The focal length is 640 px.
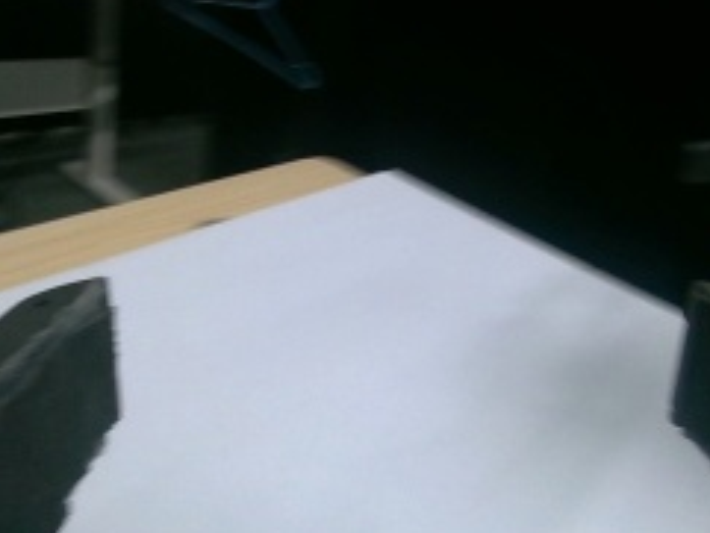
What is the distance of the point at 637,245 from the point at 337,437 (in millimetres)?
626

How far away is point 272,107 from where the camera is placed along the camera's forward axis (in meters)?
1.47

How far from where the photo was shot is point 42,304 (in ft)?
0.27

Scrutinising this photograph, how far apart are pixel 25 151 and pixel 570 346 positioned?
2050mm

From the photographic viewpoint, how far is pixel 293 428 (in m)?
0.37

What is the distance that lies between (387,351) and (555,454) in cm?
13.0

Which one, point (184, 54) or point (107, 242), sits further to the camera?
point (184, 54)

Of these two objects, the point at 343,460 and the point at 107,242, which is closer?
the point at 343,460

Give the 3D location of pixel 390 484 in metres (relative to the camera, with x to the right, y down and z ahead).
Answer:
(0.019, 0.121, 0.355)

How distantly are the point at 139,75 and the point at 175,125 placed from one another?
0.28 meters

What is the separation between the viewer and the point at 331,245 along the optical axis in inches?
22.49

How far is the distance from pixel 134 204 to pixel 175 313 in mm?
201

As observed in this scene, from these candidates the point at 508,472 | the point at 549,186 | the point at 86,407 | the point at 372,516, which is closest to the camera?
the point at 86,407

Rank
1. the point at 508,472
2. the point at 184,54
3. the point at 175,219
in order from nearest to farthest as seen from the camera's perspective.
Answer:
the point at 508,472 → the point at 175,219 → the point at 184,54

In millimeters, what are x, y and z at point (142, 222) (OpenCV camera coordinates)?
(-191, -40, 572)

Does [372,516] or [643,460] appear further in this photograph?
[643,460]

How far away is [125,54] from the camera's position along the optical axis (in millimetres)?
2232

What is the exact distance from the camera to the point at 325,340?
1.486 feet

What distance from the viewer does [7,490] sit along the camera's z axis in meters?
0.06

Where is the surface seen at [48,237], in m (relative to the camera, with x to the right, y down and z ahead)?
(-0.252, -0.024, 0.519)

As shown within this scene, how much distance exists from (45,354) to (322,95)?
1291 mm

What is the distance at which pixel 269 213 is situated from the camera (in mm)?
594

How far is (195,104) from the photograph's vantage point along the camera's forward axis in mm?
2589
